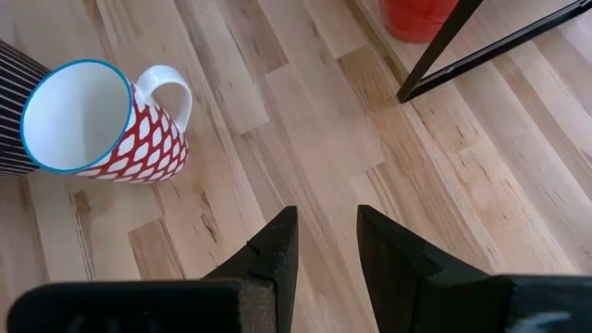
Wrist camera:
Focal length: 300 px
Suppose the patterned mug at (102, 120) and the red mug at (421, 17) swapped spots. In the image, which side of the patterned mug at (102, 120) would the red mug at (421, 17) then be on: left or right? left
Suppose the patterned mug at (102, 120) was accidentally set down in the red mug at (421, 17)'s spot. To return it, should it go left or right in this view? left
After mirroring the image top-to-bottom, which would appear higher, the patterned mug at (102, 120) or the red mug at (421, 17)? the patterned mug
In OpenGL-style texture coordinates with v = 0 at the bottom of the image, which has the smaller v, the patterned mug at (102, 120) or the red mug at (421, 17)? the patterned mug
